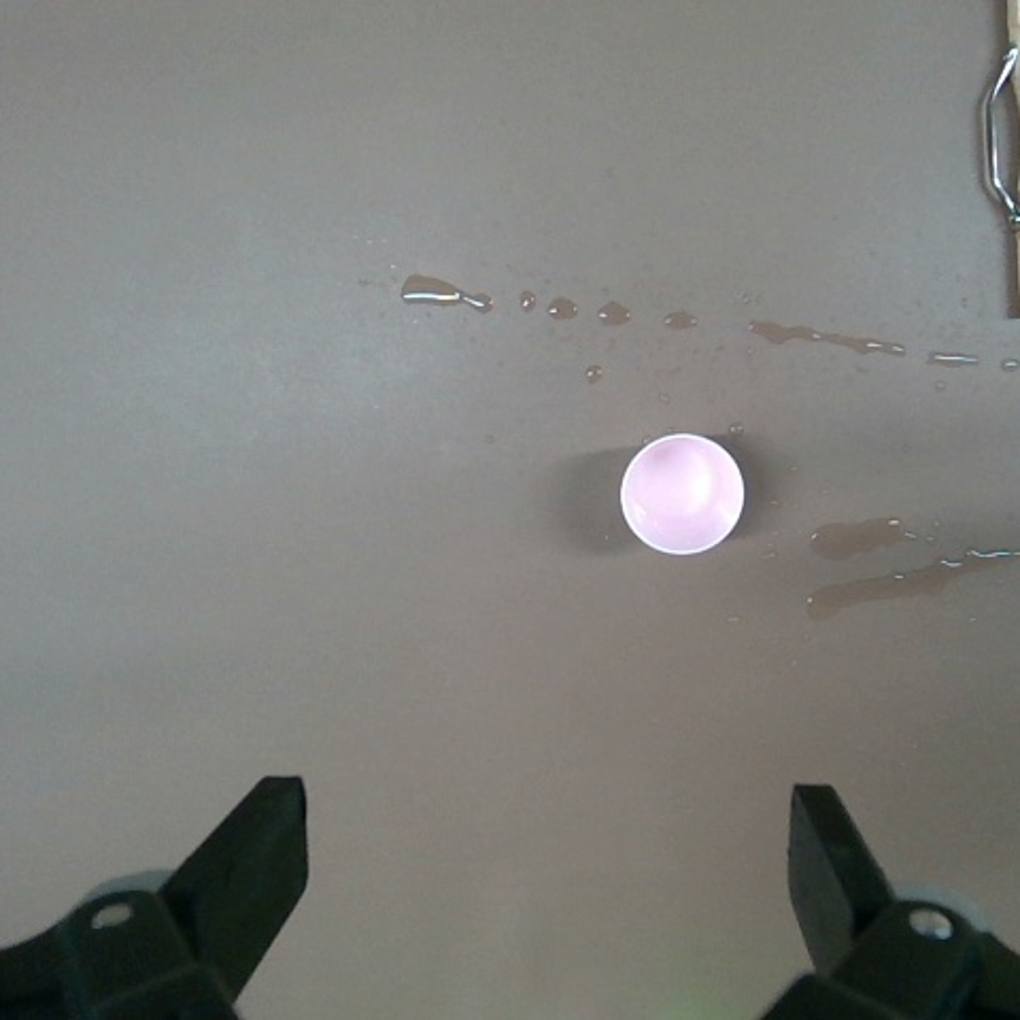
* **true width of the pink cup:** 8 centimetres.
